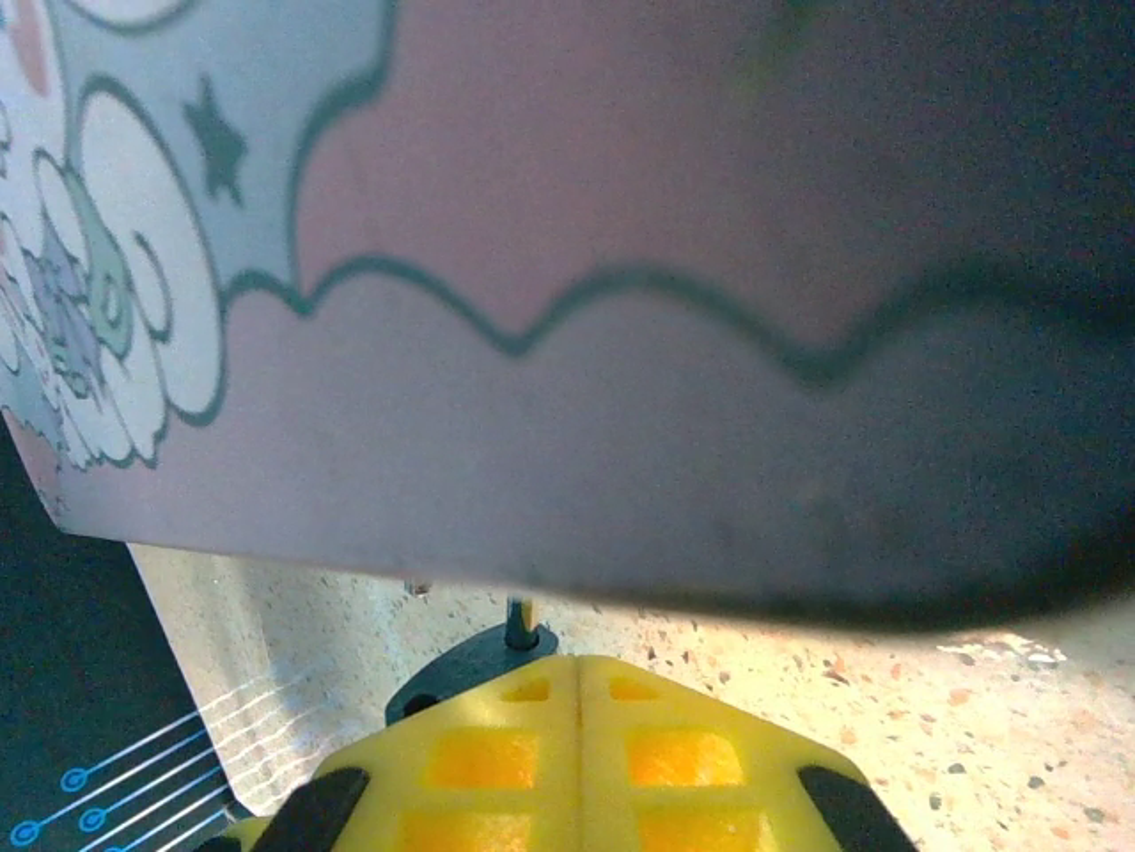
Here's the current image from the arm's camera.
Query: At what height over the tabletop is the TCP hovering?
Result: 4 centimeters
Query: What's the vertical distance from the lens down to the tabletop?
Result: 9 centimeters
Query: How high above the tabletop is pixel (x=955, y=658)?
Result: 0 centimeters
